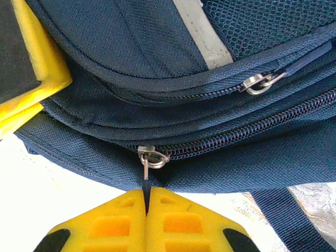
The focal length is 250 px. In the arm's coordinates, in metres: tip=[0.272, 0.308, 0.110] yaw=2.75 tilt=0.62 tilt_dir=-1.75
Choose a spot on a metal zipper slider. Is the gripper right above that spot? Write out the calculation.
Metal zipper slider: at (152, 158)
Going straight down, the gripper lands at: (156, 188)
Error right in the picture ~ 0.000 m
Error up in the picture ~ 0.016 m
Picture right, in the arm's axes = (cos(yaw), sin(yaw)) = (cos(2.75), sin(2.75)) = (-0.924, 0.382)
Picture up, in the arm's axes = (-sin(yaw), cos(yaw)) = (-0.382, -0.924)
Move = error right * picture right + error up * picture up = 0.000 * (-0.924, 0.382) + 0.016 * (-0.382, -0.924) = (-0.006, -0.015) m
Goal = tip + move = (0.272, 0.308) + (-0.006, -0.015) = (0.266, 0.293) m
Length of the move = sqrt((-0.006)**2 + (-0.015)**2) = 0.016 m
Lined up (within 0.02 m)? 0.016 < 0.02, so yes
